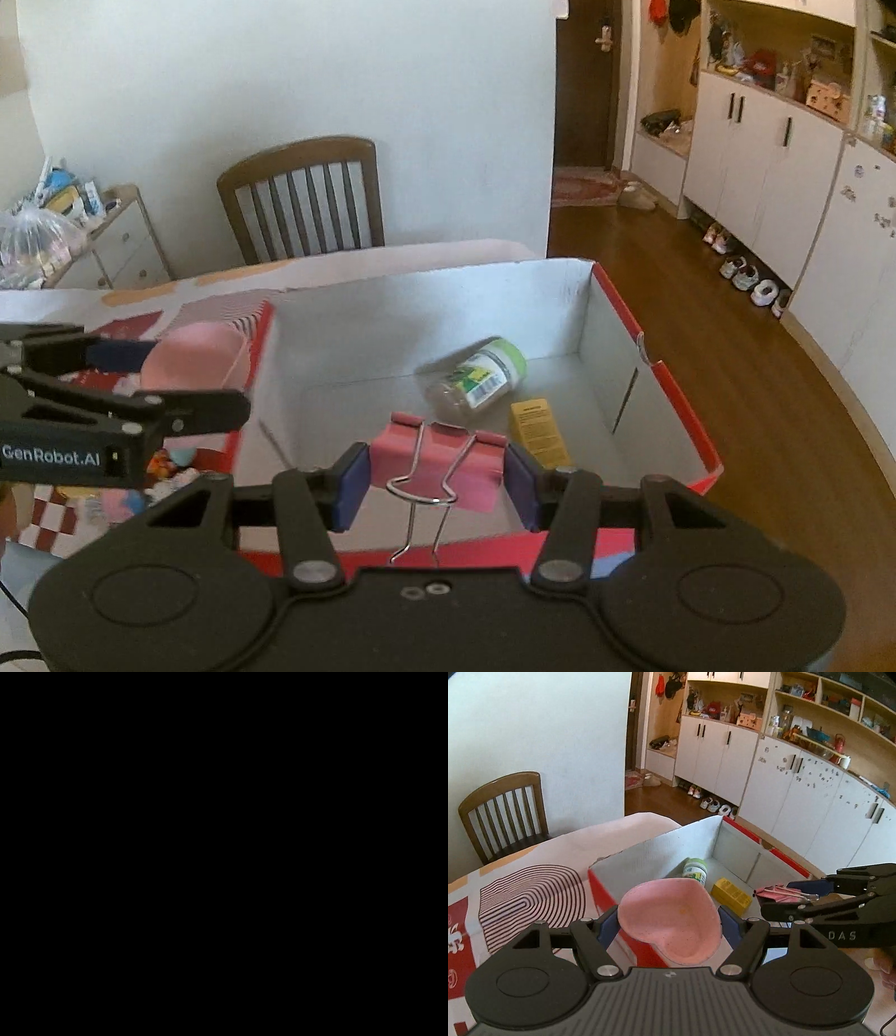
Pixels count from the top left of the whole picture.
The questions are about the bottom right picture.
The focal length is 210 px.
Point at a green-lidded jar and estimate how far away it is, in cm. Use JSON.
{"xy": [695, 869], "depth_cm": 37.0}
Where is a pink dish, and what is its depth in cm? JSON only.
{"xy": [672, 918], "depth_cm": 15.0}
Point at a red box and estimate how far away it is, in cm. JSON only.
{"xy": [605, 890], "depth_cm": 23.2}
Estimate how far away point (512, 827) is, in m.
0.870
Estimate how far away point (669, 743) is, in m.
2.563
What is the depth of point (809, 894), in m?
0.189
